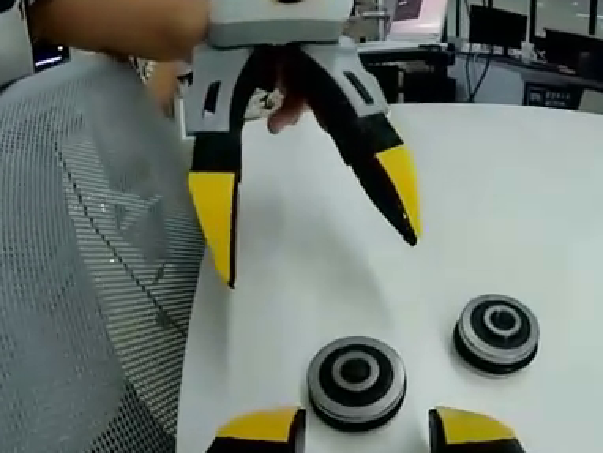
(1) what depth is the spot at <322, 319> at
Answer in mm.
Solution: 180 mm
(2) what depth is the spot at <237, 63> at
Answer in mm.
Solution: 164 mm
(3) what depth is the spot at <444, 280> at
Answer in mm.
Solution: 190 mm
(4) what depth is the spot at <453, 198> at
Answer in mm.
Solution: 274 mm
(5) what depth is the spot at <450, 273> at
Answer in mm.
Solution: 194 mm
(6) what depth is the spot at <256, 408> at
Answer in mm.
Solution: 138 mm
